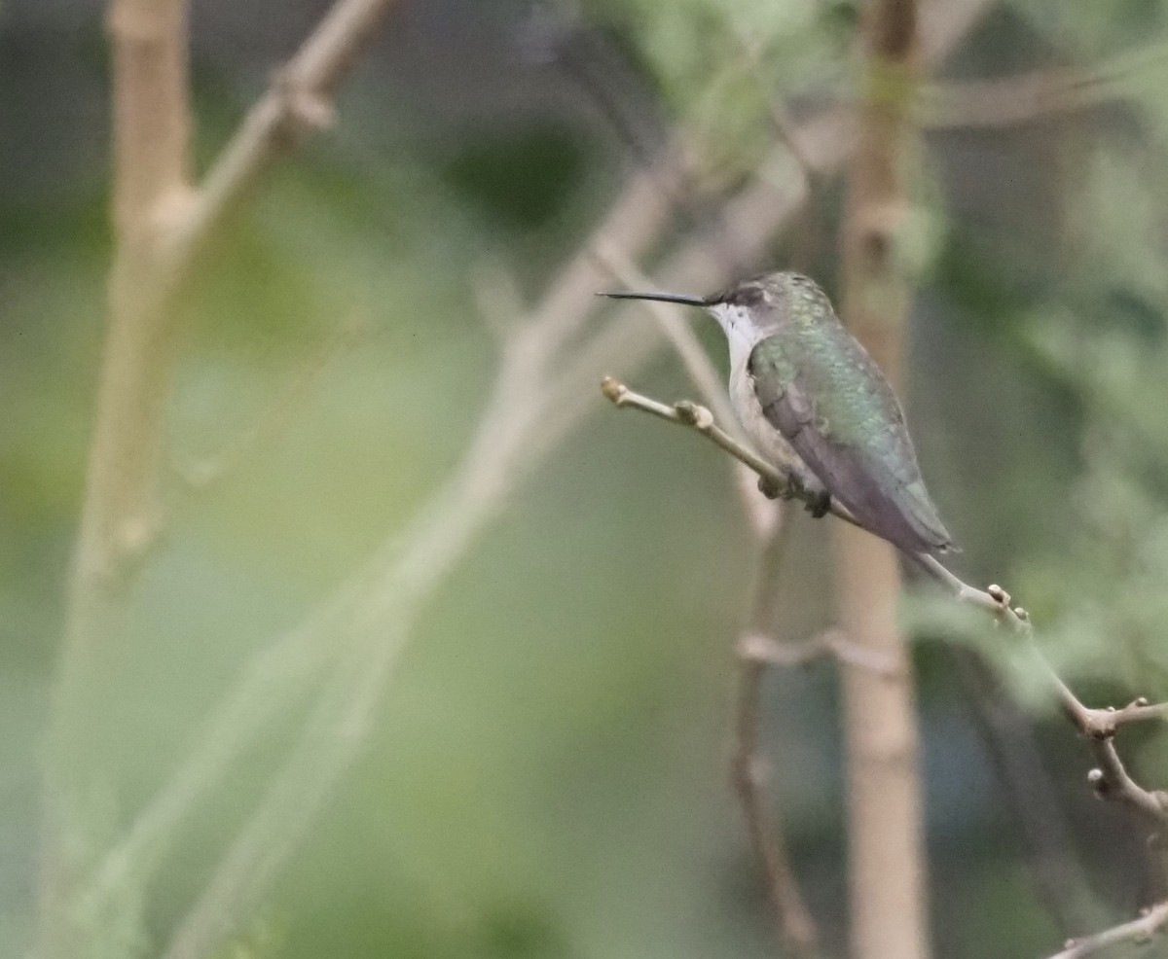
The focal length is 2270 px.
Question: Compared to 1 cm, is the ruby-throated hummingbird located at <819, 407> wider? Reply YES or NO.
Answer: YES.

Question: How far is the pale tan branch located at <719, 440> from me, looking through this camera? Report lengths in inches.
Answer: 12.8

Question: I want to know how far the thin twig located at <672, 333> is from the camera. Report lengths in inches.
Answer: 17.7

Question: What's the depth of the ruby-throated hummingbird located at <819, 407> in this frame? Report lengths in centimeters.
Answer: 38.1

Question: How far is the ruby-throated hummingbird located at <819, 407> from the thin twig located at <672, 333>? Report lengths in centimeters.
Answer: 7.5

